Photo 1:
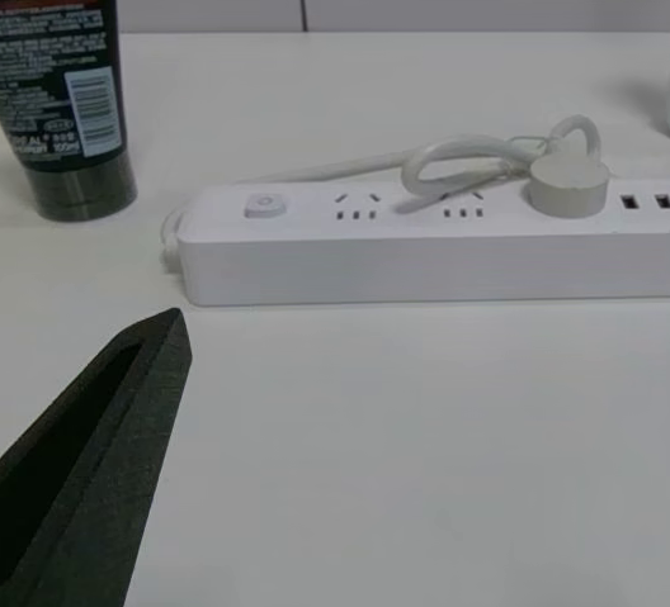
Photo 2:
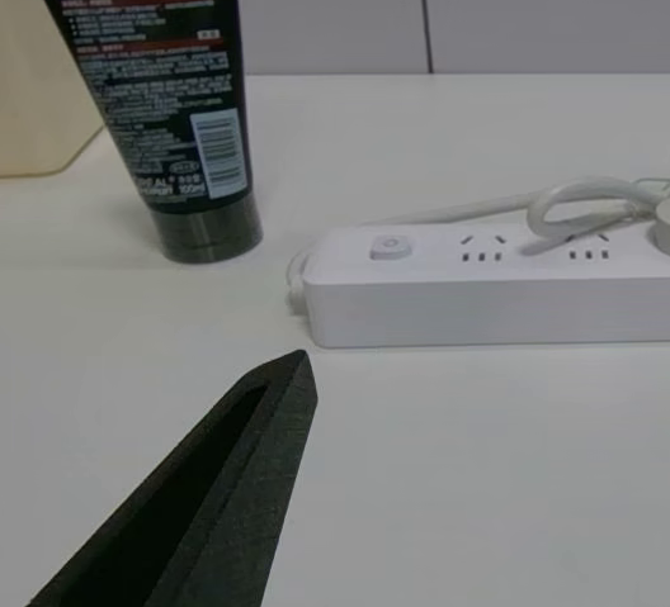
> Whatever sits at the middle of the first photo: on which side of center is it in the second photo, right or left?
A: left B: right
B
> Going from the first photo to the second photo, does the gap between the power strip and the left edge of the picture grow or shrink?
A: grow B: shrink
A
